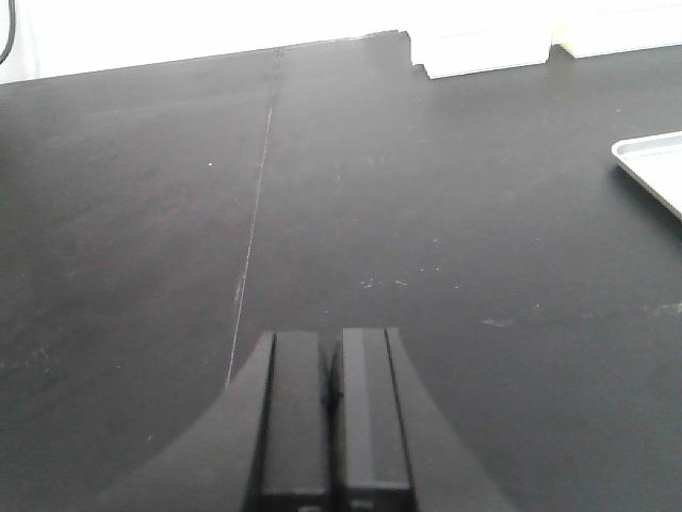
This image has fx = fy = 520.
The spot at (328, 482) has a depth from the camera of 7.5 centimetres.
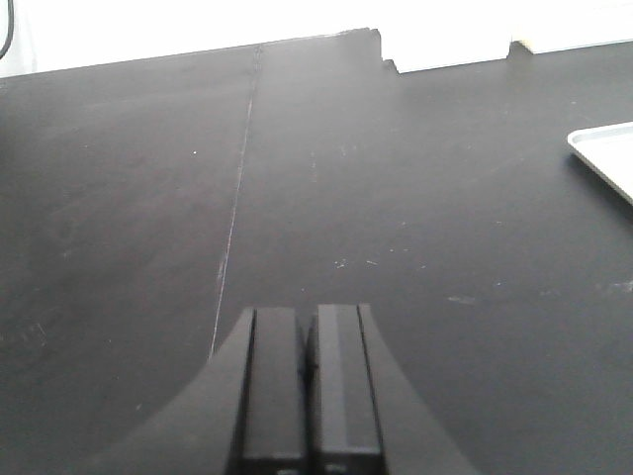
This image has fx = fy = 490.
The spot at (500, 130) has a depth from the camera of 45.1 centimetres.
